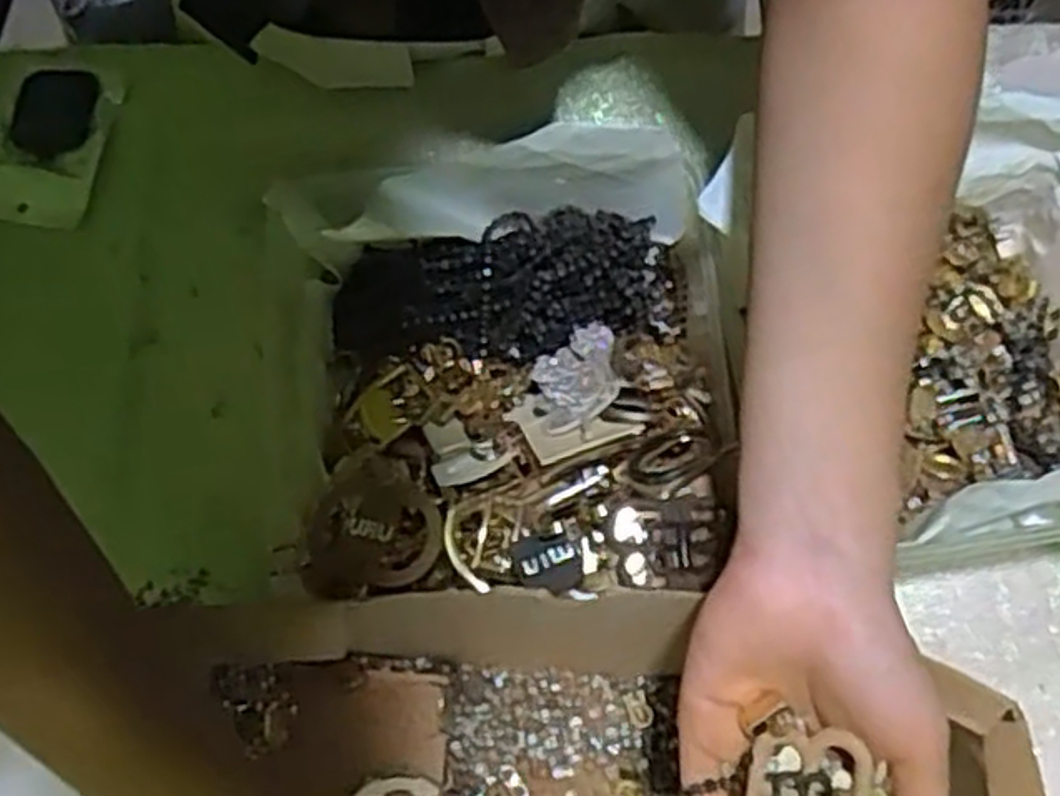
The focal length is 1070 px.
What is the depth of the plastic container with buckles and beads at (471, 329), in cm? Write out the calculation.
Edge pixels: (575, 118), (575, 600)
Actual size ≈ 21.4 cm
Apparent size = 600 − 118 = 482 px
Distance = focal length × actual size / apparent size = 1070 × 21.4 / 482 = 47.5 cm
